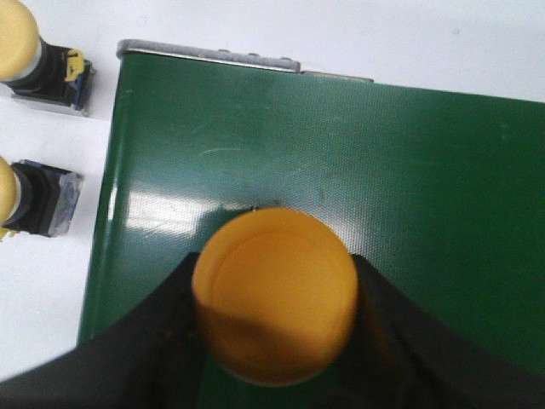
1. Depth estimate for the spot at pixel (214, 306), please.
About 0.098 m
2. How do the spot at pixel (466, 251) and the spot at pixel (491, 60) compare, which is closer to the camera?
The spot at pixel (466, 251)
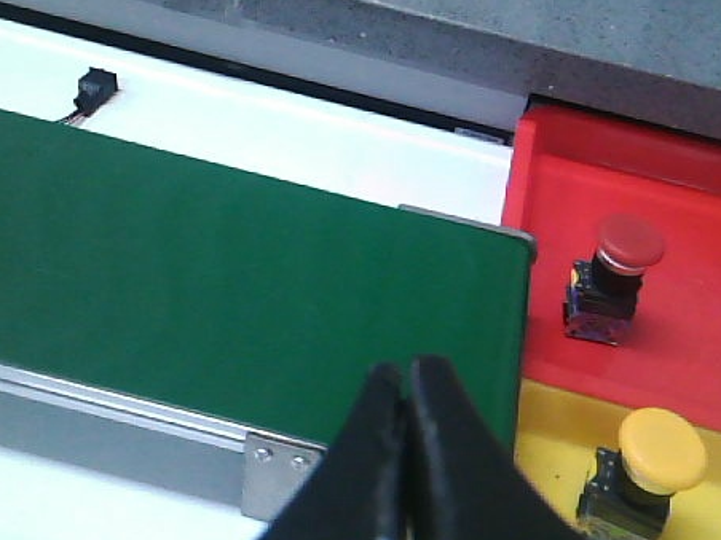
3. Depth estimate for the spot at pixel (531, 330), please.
About 0.470 m
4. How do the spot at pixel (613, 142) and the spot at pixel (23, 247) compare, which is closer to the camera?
The spot at pixel (23, 247)
